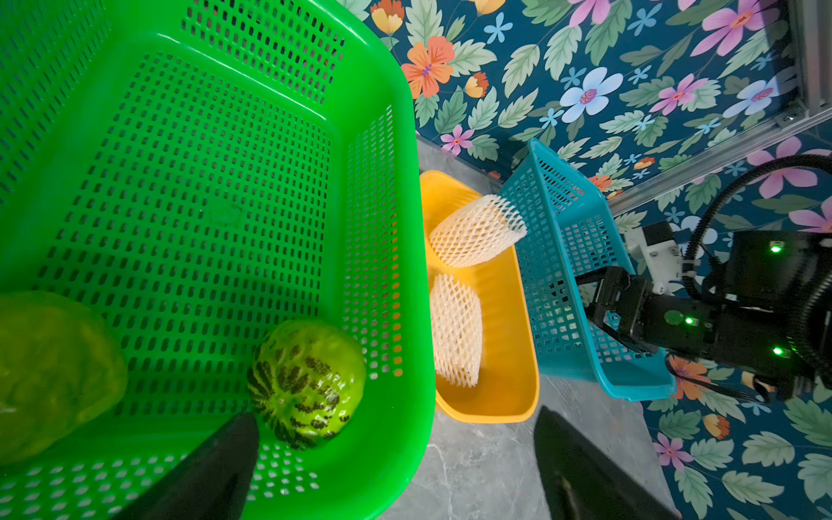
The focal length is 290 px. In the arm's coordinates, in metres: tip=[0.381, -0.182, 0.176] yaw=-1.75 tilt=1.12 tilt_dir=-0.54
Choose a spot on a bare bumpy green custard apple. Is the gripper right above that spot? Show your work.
Bare bumpy green custard apple: at (306, 383)
Going straight down, the gripper lands at: (302, 435)
Error right in the image: about -0.004 m
Error up in the image: about 0.024 m
Image right, in the arm's axes = (cos(yaw), sin(yaw)) = (cos(-1.75), sin(-1.75)) = (-0.178, -0.984)
Image up, in the arm's axes = (-sin(yaw), cos(yaw)) = (0.984, -0.178)
Move = error right * image right + error up * image up = -0.004 * (-0.178, -0.984) + 0.024 * (0.984, -0.178) = (0.024, 0.000) m
New position = tip + move = (0.381, -0.182) + (0.024, 0.000) = (0.405, -0.182) m
Length of the move = sqrt(0.024^2 + 0.000^2) = 0.024 m
Lined up (within 0.02 m)? 0.024 >= 0.02, so no
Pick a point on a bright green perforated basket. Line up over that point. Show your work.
Bright green perforated basket: at (180, 180)
Going straight down, the gripper lands at: (302, 435)
Error right in the image: about -0.107 m
Error up in the image: about 0.166 m
Image right, in the arm's axes = (cos(yaw), sin(yaw)) = (cos(-1.75), sin(-1.75)) = (-0.178, -0.984)
Image up, in the arm's axes = (-sin(yaw), cos(yaw)) = (0.984, -0.178)
Move = error right * image right + error up * image up = -0.107 * (-0.178, -0.984) + 0.166 * (0.984, -0.178) = (0.182, 0.076) m
New position = tip + move = (0.381, -0.182) + (0.182, 0.076) = (0.563, -0.106) m
Length of the move = sqrt(0.182^2 + 0.076^2) = 0.197 m
Lined up before the move (within 0.02 m)? 0.197 >= 0.02, so no
